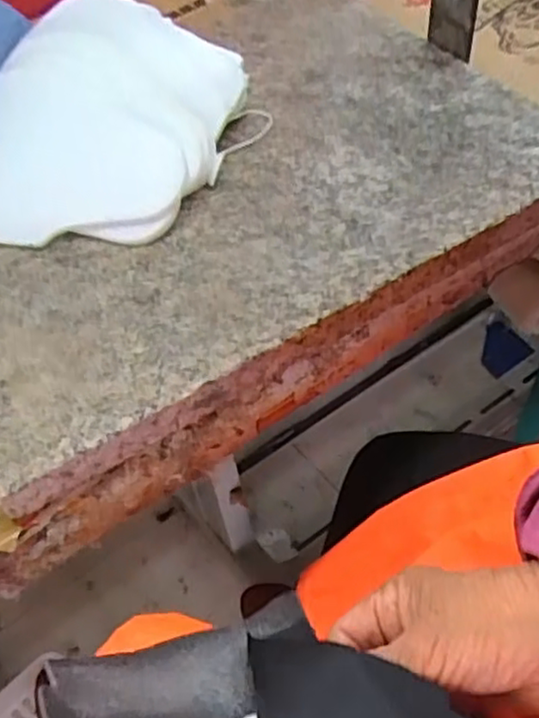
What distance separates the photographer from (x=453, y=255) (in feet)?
1.30

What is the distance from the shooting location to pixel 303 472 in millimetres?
1137

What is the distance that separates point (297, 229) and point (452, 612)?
0.23 meters

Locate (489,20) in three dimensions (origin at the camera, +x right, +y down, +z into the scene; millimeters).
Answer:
(173, -254, 602)

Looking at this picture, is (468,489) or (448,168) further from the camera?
(468,489)

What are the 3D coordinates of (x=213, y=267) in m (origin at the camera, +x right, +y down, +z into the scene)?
(-0.031, -0.045, 0.393)

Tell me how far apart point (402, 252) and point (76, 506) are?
0.723 feet

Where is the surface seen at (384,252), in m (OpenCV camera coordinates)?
(0.063, -0.053, 0.389)

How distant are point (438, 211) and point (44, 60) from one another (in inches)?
10.03

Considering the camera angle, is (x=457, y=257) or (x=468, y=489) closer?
(x=457, y=257)

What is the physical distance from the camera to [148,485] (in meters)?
0.36

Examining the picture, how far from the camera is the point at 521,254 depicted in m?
0.46

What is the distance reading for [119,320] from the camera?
37.1 centimetres

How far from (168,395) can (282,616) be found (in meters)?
0.12

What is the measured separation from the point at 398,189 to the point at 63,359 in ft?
0.71

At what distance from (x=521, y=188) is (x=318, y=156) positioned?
0.396 ft

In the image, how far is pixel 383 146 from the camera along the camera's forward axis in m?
0.45

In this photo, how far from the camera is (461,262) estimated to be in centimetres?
40.4

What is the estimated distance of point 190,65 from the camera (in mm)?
476

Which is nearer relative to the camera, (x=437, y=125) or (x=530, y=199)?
(x=530, y=199)

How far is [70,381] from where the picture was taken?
34.6 centimetres
